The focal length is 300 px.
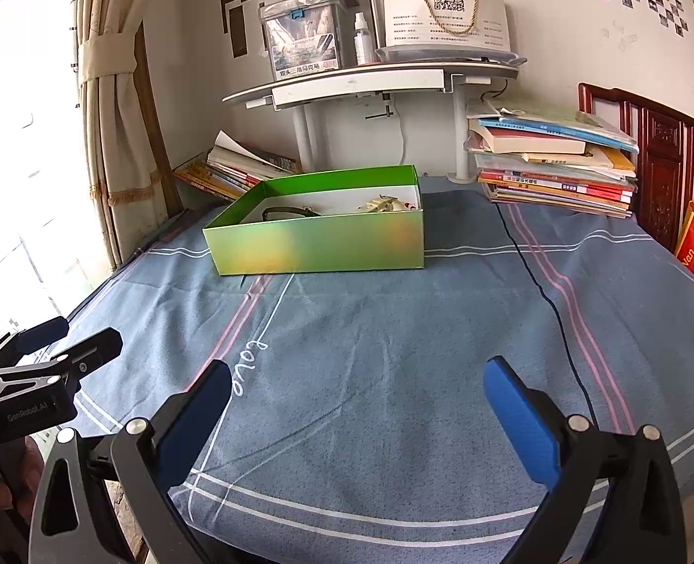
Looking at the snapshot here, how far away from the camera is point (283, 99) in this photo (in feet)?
1.248

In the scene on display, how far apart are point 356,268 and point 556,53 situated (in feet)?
2.267

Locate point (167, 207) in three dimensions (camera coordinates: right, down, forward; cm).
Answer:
(-41.2, -16.6, 59.1)

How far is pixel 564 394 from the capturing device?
179mm

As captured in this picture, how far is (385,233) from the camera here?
326 millimetres

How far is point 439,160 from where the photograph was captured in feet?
2.133

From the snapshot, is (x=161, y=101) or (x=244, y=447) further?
(x=161, y=101)

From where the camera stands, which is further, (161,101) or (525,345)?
(161,101)

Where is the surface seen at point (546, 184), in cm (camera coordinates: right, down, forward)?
(34.1, -16.5, 41.8)

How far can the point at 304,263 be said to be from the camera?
365 mm

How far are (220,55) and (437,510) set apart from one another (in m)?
0.919

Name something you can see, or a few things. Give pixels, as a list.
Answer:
- bracelet (290, 210)
- black cable (549, 301)

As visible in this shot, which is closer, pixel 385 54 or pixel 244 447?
pixel 244 447

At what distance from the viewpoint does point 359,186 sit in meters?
0.503

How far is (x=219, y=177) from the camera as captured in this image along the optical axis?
24.12 inches

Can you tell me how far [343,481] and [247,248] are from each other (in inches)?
11.35

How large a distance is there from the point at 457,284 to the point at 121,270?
601mm

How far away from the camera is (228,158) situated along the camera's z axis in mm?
545
